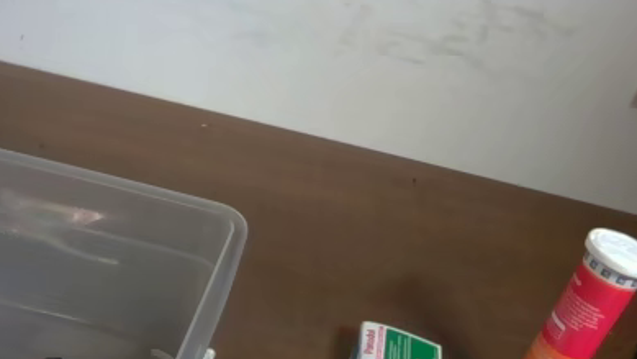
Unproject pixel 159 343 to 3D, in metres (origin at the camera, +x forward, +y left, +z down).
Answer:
(0.309, 0.092, 0.095)

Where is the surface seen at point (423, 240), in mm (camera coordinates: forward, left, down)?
(482, -96, 55)

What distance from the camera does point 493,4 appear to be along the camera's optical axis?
548mm

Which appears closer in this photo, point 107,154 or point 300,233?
point 300,233

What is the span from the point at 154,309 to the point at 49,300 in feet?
0.204

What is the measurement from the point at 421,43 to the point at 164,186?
0.308 m

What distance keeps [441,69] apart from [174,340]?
0.412 m

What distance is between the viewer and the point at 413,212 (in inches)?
20.67

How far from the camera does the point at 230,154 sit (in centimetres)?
54.3

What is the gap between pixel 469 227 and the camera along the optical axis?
0.523 metres

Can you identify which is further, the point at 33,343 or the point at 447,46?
the point at 447,46

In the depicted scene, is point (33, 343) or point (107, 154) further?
point (107, 154)

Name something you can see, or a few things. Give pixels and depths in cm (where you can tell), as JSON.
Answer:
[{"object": "container", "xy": [220, 240]}, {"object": "orange tube", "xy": [572, 340], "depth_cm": 26.3}]

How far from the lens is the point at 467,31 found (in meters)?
0.563

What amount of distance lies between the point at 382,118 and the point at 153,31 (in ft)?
0.896

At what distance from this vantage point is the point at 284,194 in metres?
0.498

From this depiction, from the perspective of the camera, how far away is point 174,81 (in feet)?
2.018

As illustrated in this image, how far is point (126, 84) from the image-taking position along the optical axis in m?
0.622
